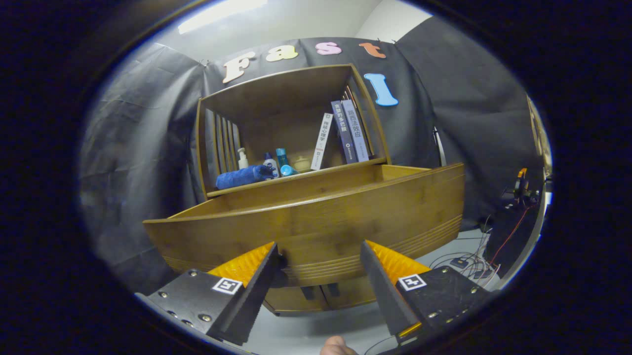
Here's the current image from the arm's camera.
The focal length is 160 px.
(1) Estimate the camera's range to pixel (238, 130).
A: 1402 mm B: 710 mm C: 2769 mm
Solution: B
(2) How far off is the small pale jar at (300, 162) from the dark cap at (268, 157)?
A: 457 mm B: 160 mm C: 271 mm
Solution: B
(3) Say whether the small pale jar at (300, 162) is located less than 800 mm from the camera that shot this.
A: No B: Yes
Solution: B
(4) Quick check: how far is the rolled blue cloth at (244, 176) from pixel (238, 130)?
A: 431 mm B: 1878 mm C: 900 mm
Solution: A
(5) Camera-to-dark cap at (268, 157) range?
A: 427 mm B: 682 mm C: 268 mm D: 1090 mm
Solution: B
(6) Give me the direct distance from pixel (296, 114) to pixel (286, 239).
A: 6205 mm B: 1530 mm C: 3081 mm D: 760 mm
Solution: D
